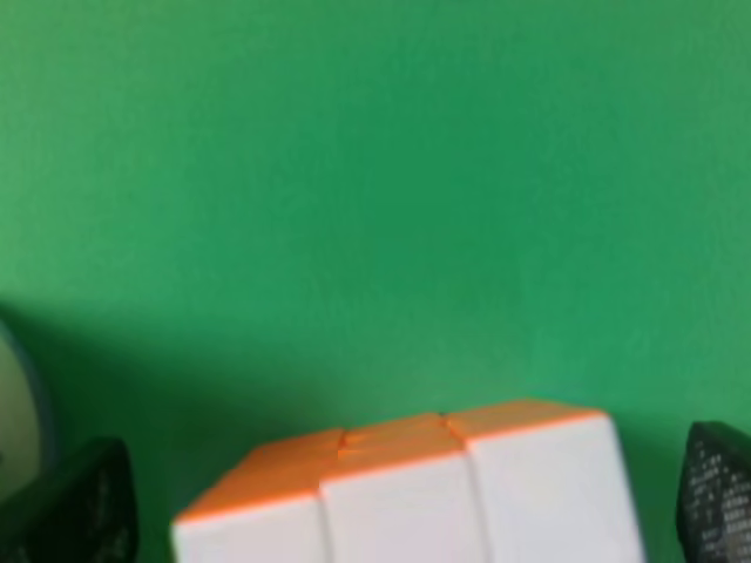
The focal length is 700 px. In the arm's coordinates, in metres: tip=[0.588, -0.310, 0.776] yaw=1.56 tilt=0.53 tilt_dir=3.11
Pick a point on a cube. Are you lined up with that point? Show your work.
Cube: pixel (434, 499)
Going straight down, the gripper lands at: (400, 467)
Gap right in the image: about 0.003 m
Gap up in the image: about -0.001 m
Image right, in the arm's axes = (cos(yaw), sin(yaw)) = (cos(1.56), sin(1.56)) = (0.011, 1.000)
Image up, in the arm's axes = (-sin(yaw), cos(yaw)) = (-1.000, 0.011)
Move = gap right * image right + gap up * image up = 0.003 * (0.011, 1.000) + (-0.001) * (-1.000, 0.011) = (0.001, 0.003) m
Goal = tip + move = (0.588, -0.310) + (0.001, 0.003) = (0.589, -0.307) m
Length of the move = sqrt(0.001^2 + 0.003^2) = 0.003 m
Lined up (within 0.02 m)? 0.003 < 0.02, so yes
